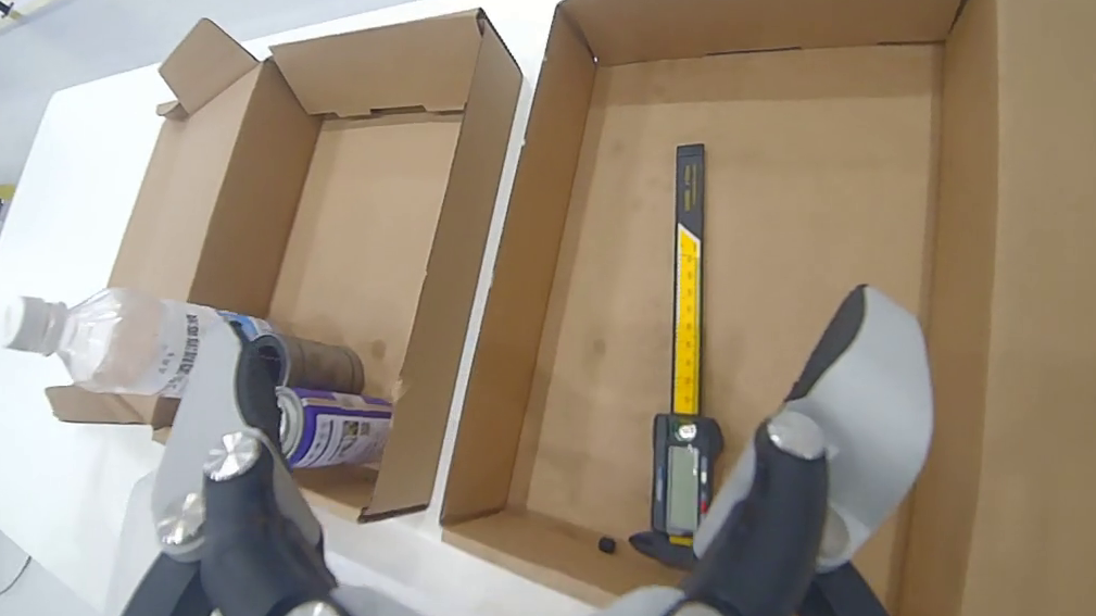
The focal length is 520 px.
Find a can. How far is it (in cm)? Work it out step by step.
Location: (324, 429)
Opposite edges: (334, 392), (334, 464)
Span in the image = 464 − 392 = 72 px
True span ≈ 4.2 cm
Distance = focal length × true span / span in the image = 520 × 4.2 / 72 = 30.3 cm
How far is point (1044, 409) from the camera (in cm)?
17.4
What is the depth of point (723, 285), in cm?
29.1
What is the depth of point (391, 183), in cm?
41.7
